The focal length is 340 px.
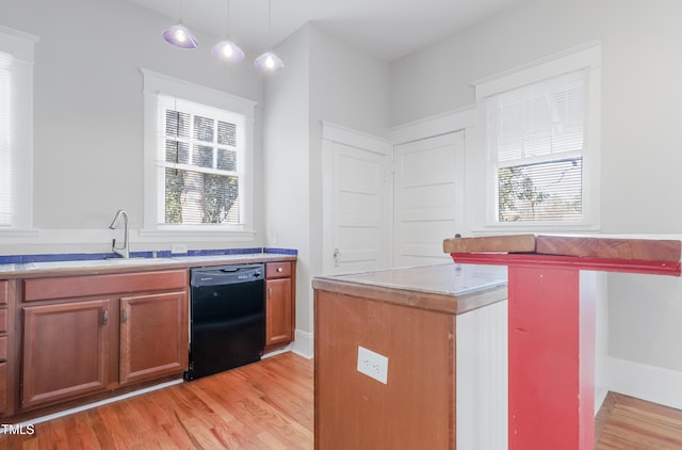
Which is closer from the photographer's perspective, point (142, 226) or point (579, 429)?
point (579, 429)

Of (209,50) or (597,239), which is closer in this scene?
(597,239)

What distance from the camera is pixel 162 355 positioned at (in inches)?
98.3

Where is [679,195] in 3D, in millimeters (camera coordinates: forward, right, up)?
(2277, 2265, 196)

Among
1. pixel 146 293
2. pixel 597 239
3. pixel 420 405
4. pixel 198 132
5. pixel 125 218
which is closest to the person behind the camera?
pixel 597 239

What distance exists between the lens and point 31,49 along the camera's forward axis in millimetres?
2574

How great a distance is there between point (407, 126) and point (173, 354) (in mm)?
3225

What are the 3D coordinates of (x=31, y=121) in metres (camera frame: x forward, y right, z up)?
(2.56, -2.33, 0.78)

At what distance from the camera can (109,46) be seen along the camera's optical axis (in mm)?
2895

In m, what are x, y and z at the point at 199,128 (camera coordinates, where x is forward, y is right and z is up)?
(3.45, -1.43, 0.98)

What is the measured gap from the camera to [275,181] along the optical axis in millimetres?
3715

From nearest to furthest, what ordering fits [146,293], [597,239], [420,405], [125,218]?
[597,239]
[420,405]
[146,293]
[125,218]

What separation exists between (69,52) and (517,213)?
3.99m

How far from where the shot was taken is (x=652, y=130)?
239 cm

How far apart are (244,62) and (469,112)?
2.44 meters

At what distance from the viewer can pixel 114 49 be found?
2.92 meters

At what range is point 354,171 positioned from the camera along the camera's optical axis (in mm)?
3730

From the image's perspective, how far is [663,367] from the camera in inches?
93.0

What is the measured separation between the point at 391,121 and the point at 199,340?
10.2 feet

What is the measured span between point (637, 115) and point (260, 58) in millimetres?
2745

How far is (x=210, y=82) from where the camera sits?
3479 mm

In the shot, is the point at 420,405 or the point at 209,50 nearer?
the point at 420,405

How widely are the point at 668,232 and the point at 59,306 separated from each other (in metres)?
4.03
